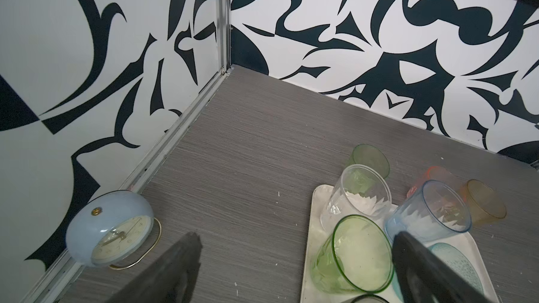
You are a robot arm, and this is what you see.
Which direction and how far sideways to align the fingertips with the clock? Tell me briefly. About 22.7 centimetres left, I think.
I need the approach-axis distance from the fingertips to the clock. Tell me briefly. Still 11.0 centimetres.
